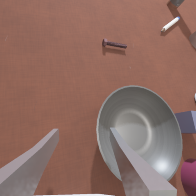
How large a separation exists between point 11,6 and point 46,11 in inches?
2.75

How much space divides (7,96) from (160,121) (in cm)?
29.4

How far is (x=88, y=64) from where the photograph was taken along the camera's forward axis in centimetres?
24.8

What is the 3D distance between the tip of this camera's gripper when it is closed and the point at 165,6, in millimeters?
556

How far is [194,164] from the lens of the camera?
229 mm

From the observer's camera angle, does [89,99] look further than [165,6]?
No

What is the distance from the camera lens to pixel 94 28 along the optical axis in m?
0.28

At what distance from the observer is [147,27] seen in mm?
356

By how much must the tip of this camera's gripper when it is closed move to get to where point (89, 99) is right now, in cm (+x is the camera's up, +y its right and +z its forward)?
(4.6, 0.1, 6.8)

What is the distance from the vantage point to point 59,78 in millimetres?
216

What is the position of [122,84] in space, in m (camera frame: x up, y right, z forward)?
(0.032, 0.058, 0.261)

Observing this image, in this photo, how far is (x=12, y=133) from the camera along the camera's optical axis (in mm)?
167

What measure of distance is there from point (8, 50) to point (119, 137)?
24.6 centimetres

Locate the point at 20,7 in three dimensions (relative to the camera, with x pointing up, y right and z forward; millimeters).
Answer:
(200, -172, 237)

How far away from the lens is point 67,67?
0.754 ft

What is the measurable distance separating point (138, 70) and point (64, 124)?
0.22 metres

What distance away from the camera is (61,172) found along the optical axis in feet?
0.56

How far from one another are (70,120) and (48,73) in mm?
102

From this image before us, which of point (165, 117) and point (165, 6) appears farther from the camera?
point (165, 6)

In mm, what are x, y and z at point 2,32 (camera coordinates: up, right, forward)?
(128, -187, 208)

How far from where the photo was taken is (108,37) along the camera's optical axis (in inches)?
11.45

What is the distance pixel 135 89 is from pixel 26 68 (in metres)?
0.21
